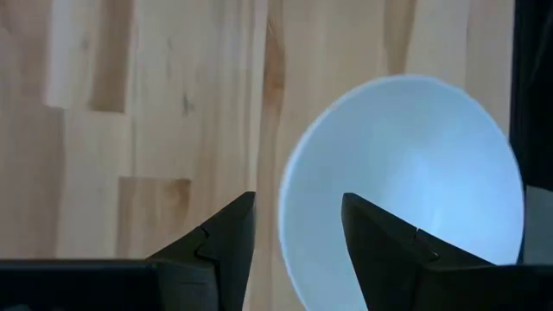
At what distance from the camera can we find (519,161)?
0.263 meters

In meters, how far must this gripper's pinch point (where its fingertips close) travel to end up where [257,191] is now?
0.096

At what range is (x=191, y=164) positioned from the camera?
7.53 inches

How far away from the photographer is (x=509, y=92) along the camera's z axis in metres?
0.262

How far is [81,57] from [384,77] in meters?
0.220

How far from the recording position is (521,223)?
0.181 meters

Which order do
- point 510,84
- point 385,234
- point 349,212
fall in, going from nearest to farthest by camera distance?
1. point 385,234
2. point 349,212
3. point 510,84

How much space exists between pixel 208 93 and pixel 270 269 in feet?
0.439

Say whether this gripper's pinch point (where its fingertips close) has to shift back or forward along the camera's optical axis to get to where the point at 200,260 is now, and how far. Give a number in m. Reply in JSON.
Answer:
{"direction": "back", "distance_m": 0.051}

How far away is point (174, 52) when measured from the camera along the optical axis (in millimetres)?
190

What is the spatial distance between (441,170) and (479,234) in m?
0.051

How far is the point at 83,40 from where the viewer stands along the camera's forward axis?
17.6cm

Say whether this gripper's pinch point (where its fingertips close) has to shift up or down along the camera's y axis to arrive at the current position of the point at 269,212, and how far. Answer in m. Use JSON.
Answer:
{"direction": "down", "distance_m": 0.021}

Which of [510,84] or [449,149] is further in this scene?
[510,84]

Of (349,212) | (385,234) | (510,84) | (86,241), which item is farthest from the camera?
(510,84)

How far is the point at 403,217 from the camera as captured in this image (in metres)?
0.219

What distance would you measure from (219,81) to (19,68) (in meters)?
0.119

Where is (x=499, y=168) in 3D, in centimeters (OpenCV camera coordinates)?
(14.6, 0.7, 18.3)

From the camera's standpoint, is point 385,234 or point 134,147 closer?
point 385,234

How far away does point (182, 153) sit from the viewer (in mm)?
190

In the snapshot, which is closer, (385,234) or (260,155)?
(385,234)

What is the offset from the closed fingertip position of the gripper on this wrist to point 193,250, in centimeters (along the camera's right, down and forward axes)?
(-2.9, 0.2, -4.7)

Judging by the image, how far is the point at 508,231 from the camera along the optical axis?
0.185 metres

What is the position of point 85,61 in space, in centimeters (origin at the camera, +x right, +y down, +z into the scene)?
(-12.2, -6.1, 17.6)

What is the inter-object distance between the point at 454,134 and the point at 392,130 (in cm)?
4.0

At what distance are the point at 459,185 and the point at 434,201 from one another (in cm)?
2.3

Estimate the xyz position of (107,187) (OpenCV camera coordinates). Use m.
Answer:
(-0.110, 0.019, 0.179)
